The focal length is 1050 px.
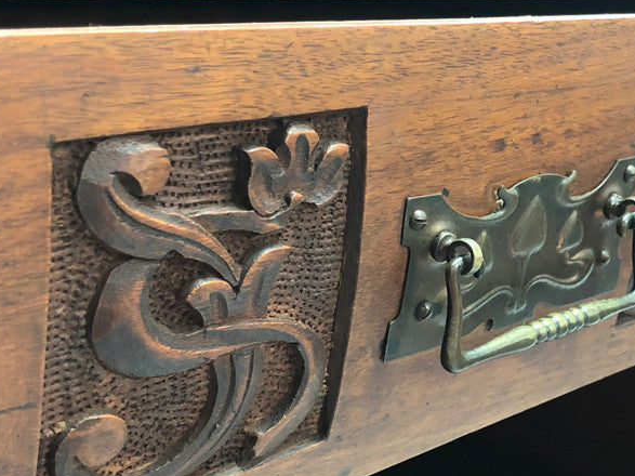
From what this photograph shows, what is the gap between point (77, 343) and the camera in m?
0.32

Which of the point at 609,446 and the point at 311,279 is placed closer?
the point at 311,279

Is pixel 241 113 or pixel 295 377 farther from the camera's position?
pixel 295 377

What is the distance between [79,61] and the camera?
0.28 metres

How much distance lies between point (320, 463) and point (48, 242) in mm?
147

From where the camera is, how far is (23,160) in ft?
0.91

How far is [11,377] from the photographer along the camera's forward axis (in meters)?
0.29

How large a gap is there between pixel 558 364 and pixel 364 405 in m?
0.12

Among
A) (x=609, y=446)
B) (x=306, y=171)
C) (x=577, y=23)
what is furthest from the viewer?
(x=609, y=446)

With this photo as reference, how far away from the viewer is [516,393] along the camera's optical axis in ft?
1.49

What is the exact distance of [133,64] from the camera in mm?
291

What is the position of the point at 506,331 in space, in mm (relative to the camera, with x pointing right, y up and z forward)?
(78, -38, 427)

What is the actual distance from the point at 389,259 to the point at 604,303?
0.13m

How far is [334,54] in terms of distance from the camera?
1.08ft

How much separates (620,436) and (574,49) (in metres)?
0.50

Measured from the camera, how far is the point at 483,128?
381mm

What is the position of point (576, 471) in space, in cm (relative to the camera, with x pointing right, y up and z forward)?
(22, -20, 86)

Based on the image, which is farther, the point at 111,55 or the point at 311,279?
the point at 311,279

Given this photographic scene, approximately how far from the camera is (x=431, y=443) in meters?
0.43

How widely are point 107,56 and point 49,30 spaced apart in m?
0.02

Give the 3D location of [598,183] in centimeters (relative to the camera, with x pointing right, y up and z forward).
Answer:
(12, 2, 44)

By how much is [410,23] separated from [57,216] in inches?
5.2

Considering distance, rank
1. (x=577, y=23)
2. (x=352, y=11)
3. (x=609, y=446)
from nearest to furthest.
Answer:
(x=577, y=23), (x=352, y=11), (x=609, y=446)
